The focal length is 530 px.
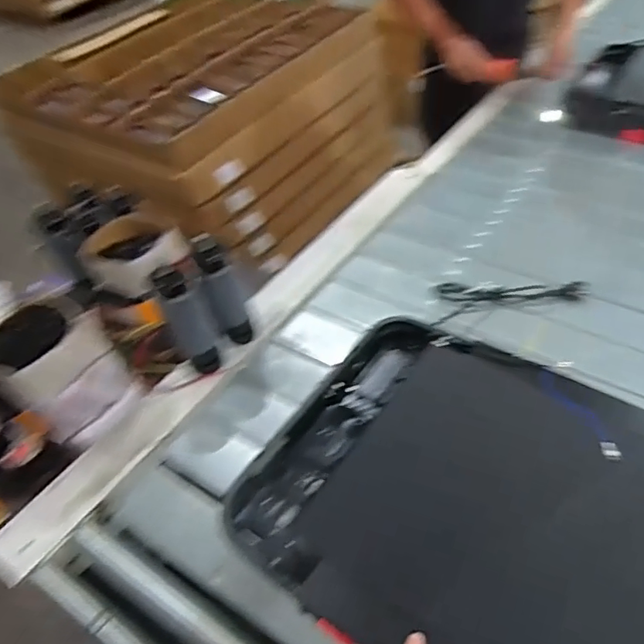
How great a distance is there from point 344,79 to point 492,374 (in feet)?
5.61

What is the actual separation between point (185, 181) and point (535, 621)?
1453 millimetres

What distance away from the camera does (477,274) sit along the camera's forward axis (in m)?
1.06

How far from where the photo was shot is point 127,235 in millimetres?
1235

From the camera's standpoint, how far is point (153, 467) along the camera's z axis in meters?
0.91

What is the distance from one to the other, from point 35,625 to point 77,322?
3.155 feet

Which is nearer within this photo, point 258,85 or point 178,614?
point 178,614

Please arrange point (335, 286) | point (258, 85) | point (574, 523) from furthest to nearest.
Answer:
point (258, 85)
point (335, 286)
point (574, 523)

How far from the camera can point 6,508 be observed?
0.94 meters

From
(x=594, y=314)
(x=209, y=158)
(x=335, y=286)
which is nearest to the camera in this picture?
(x=594, y=314)

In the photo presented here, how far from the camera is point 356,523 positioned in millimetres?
684

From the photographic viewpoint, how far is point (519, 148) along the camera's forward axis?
1.35 meters

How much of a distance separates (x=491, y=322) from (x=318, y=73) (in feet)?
4.83

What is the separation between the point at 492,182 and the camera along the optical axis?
4.269 ft

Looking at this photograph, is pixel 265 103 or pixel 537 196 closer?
pixel 537 196

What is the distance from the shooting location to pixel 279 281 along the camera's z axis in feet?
3.77

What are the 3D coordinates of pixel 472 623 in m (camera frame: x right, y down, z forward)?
(0.193, 0.387, 0.630)

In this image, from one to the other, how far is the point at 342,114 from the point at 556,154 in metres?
1.12

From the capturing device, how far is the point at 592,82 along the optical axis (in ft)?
4.39

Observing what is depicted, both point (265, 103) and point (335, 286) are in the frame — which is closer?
point (335, 286)

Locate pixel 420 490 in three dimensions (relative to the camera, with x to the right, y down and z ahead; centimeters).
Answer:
(13.6, 22.9, 68.7)

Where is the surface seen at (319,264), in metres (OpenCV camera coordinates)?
(0.003, -0.121, 1.181)
